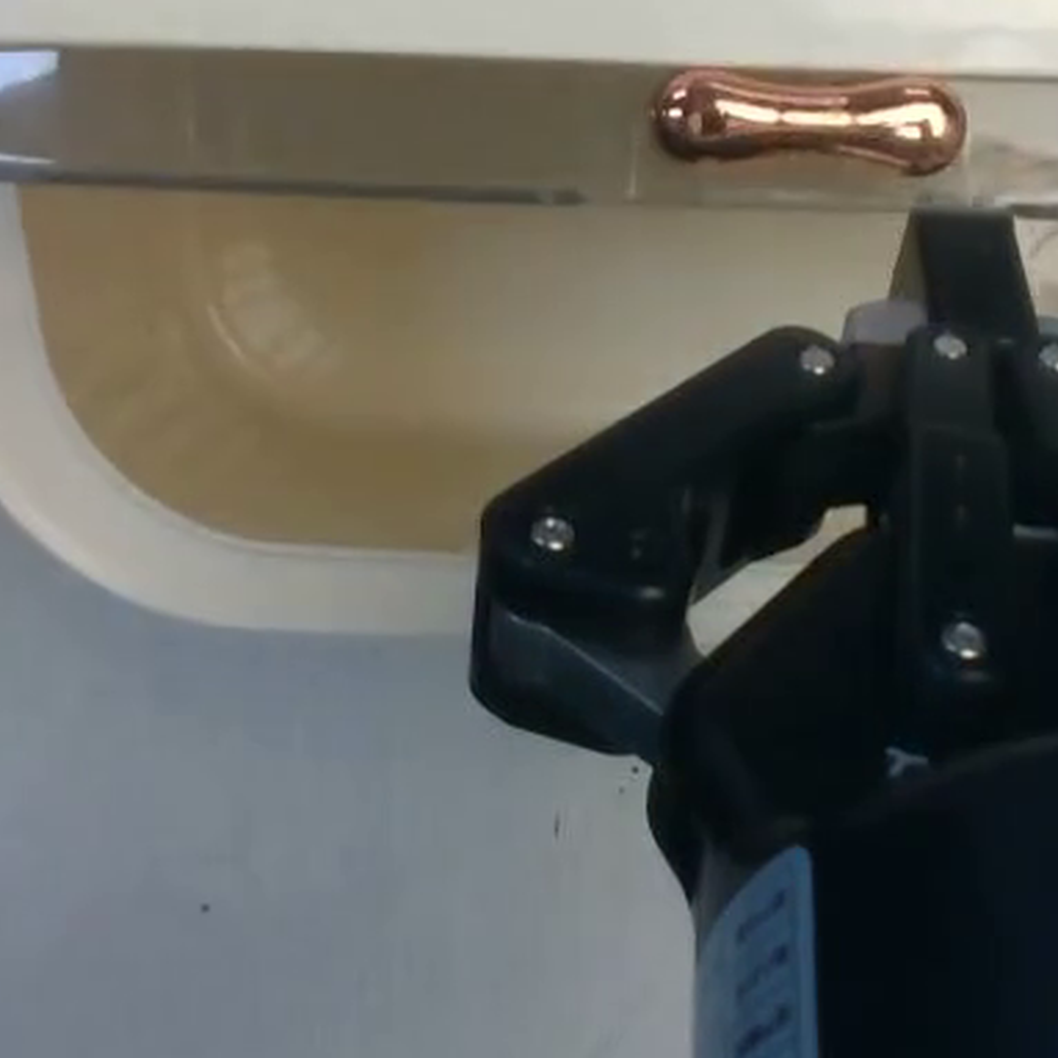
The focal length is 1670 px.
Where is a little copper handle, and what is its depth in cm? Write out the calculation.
Location: (904, 122)
Edge pixels: (652, 116), (964, 128)
Size in pixels = sqrt((964 - 652)^2 + (128 - 116)^2) = 312 px
Actual size ≈ 4.6 cm
Distance = focal length * actual size / size in pixels = 1670 * 4.6 / 312 = 24.6 cm
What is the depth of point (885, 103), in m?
0.242
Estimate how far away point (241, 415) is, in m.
0.485
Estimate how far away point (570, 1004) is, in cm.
55.9
